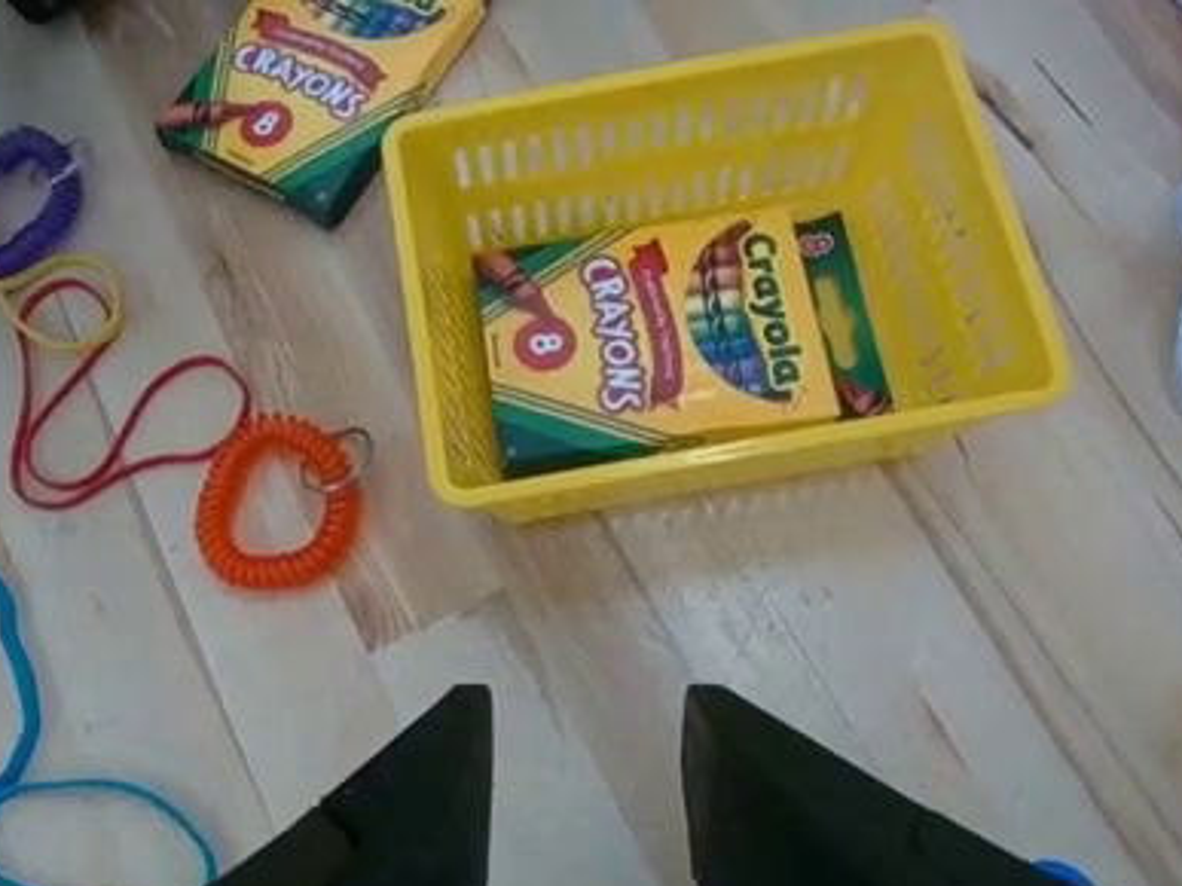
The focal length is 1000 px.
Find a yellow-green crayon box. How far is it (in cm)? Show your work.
Location: (652, 322)
Edges: (489, 368), (814, 311)
Apparent span = √((814 - 489)² + (368 - 311)²) = 330 px
Real span ≈ 9.6 cm
Distance = focal length × real span / apparent span = 1000 × 9.6 / 330 = 29.1 cm
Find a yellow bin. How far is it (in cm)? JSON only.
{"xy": [829, 123], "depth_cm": 28.2}
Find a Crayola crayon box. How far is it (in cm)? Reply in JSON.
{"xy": [325, 65], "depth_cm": 33.1}
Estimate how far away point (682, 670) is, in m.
0.277
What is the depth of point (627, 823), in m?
0.267
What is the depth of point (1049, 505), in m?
0.280
